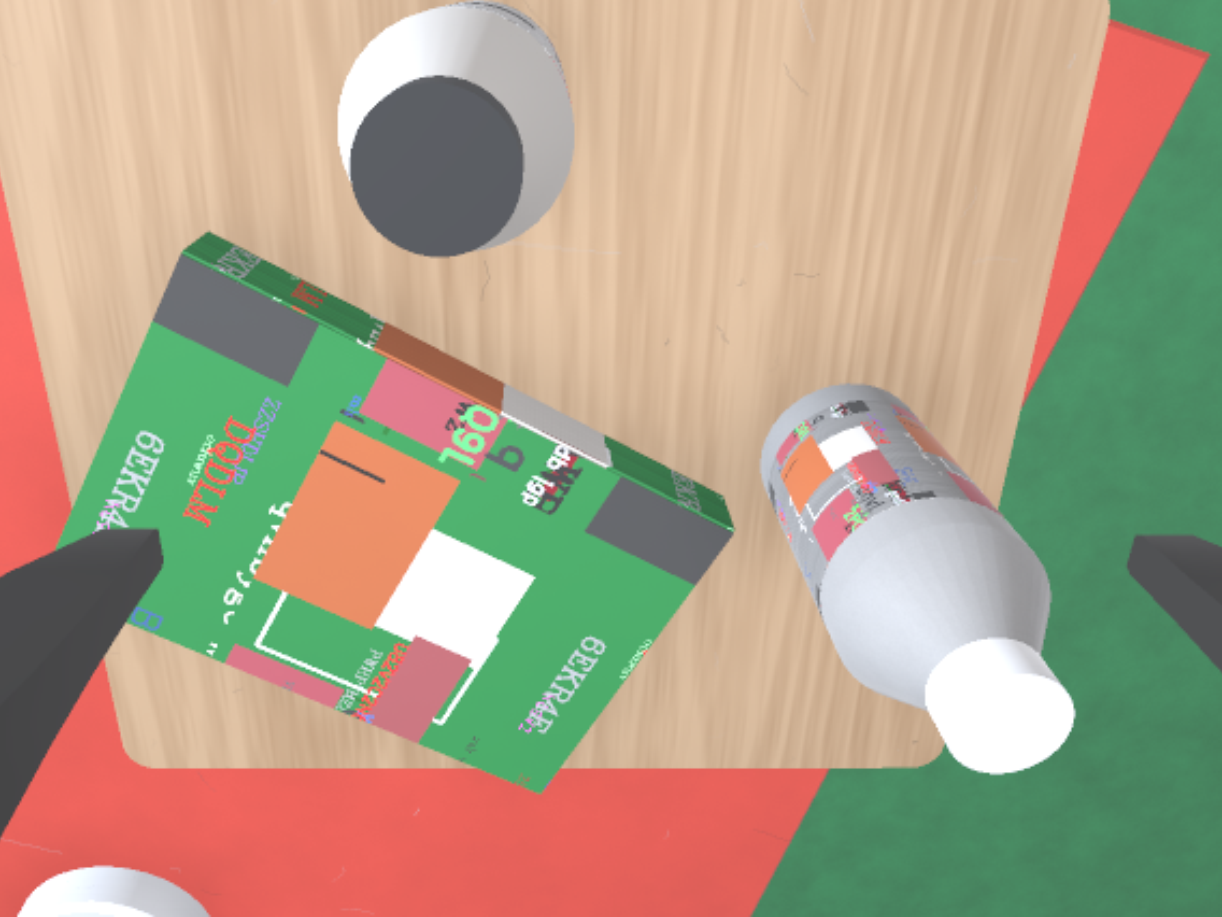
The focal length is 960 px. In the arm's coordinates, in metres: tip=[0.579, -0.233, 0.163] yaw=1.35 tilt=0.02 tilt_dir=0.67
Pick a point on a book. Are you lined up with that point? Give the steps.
Book: pixel (388, 519)
Going straight down, the gripper lands at: (576, 171)
Offset right in the image ≈ -0.065 m
Offset up in the image ≈ -0.114 m
Image right, in the arm's axes = (cos(yaw), sin(yaw)) = (cos(1.35), sin(1.35)) = (0.219, 0.976)
Image up, in the arm's axes = (-sin(yaw), cos(yaw)) = (-0.976, 0.219)
Move = offset right · image right + offset up · image up = -0.065 · (0.219, 0.976) + (-0.114) · (-0.976, 0.219) = (0.097, -0.088) m
New position = tip + move = (0.579, -0.233) + (0.097, -0.088) = (0.676, -0.321) m
Distance to move = √(0.097² + (-0.088)²) = 0.131 m
Lined up (within 0.02 m)? 0.131 ≥ 0.02, so no
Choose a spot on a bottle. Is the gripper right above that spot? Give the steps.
Bottle: pixel (452, 130)
Going straight down, the gripper lands at: (576, 171)
Offset right in the image ≈ -0.027 m
Offset up in the image ≈ 0.032 m
Image right, in the arm's axes = (cos(yaw), sin(yaw)) = (cos(1.35), sin(1.35)) = (0.219, 0.976)
Image up, in the arm's axes = (-sin(yaw), cos(yaw)) = (-0.976, 0.219)
Move = offset right · image right + offset up · image up = -0.027 · (0.219, 0.976) + 0.032 · (-0.976, 0.219) = (-0.037, -0.019) m
New position = tip + move = (0.579, -0.233) + (-0.037, -0.019) = (0.542, -0.252) m
Distance to move = √((-0.037)² + (-0.019)²) = 0.042 m
Lined up (within 0.02 m)? 0.042 ≥ 0.02, so no
